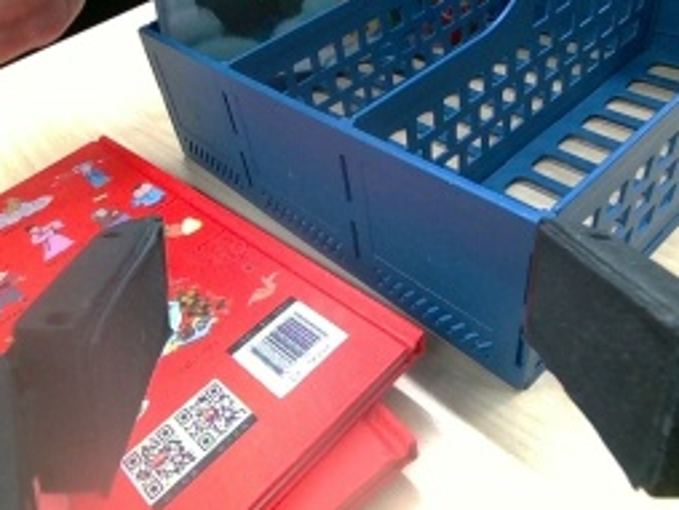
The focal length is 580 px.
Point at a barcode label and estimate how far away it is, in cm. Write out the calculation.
Position in the image: (298, 337)
Endpoints: (258, 377), (319, 316)
Apparent size = sqrt((319 - 258)^2 + (377 - 316)^2) = 86 px
True size: about 3.2 cm
Depth = focal length * true size / apparent size = 580 * 3.2 / 86 = 21.6 cm
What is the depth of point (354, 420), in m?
0.192
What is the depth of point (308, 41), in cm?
29.9
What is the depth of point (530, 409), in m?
0.214
